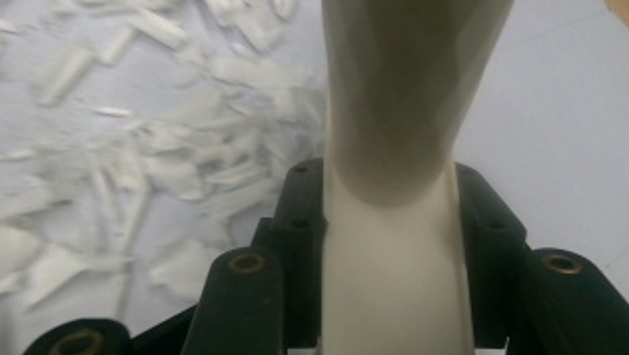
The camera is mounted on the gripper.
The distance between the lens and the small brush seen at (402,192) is 9.1 centimetres.
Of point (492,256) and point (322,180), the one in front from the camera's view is point (492,256).
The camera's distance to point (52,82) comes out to 16.2 centimetres.
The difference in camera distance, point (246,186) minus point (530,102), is -5.8 centimetres.
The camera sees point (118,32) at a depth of 17.7 centimetres.
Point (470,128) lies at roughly 20.2 centimetres from the camera.
